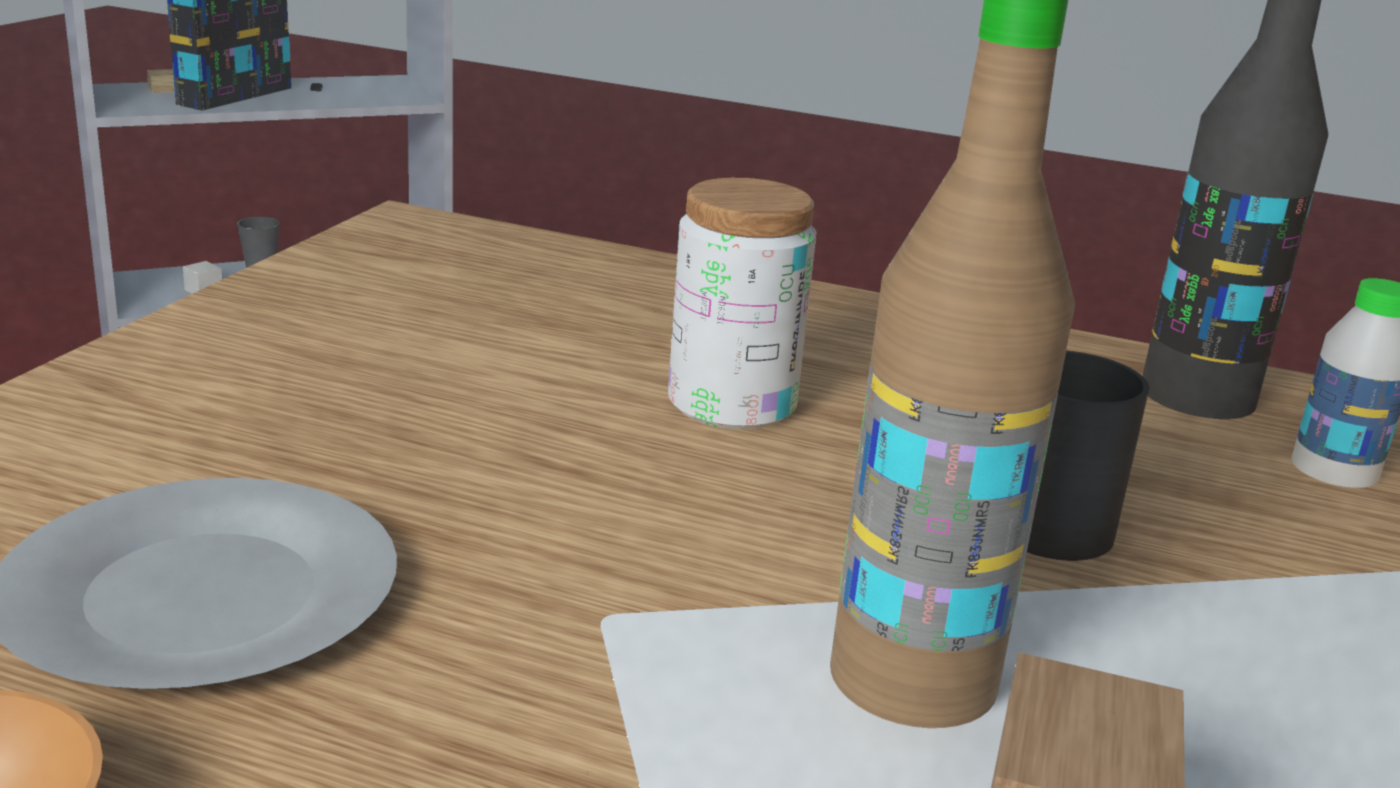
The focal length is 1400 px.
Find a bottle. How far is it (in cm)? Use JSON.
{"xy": [1354, 392], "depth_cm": 81.7}
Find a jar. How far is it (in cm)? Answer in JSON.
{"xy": [741, 302], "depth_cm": 80.8}
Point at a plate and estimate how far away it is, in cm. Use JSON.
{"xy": [192, 582], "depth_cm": 65.1}
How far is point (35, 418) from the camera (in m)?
0.796
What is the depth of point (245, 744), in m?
0.557
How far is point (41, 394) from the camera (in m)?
0.824
